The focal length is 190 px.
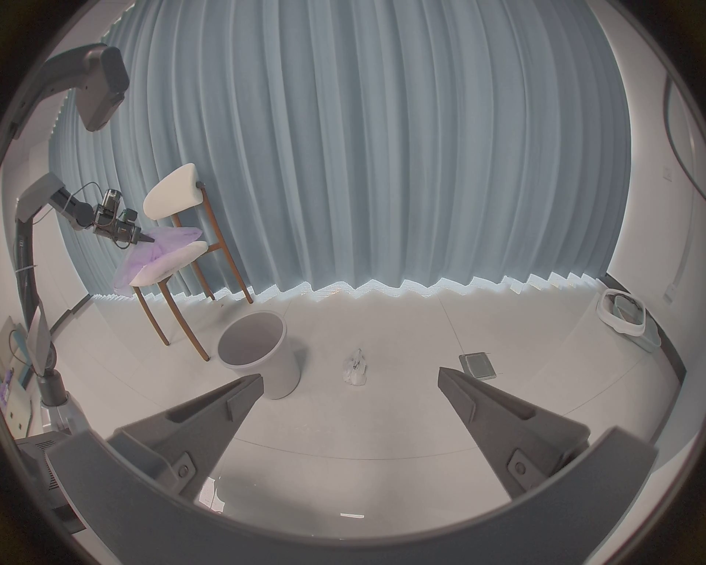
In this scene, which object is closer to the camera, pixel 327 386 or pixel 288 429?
pixel 288 429

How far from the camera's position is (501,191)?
70.1cm

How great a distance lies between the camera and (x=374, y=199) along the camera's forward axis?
0.772m

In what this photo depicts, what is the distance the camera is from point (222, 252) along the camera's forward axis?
877 millimetres

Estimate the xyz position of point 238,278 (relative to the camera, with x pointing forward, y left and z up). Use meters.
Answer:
(0.946, 0.620, 0.024)

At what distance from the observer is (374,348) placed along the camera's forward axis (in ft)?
2.320

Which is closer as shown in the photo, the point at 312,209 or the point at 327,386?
the point at 327,386

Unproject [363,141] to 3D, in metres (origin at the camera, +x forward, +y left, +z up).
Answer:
(0.659, -0.044, 0.569)

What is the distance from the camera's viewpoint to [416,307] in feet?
2.938

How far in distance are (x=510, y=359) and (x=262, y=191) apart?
1283 mm

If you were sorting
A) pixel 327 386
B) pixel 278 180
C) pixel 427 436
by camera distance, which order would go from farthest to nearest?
pixel 278 180, pixel 327 386, pixel 427 436

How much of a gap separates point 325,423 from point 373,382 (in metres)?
0.204

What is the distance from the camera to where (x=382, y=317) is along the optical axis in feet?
2.786

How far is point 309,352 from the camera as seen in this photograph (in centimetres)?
69.7

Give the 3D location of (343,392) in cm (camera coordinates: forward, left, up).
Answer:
(56.3, 3.0, -35.4)

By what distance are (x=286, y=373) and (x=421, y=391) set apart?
17.10 inches

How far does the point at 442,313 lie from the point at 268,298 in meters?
0.897

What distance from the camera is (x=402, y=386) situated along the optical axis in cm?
57.2

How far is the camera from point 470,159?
64.8 cm

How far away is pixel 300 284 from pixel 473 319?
933 mm

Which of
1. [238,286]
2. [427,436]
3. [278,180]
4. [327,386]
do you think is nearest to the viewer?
[427,436]

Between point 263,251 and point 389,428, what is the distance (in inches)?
37.69
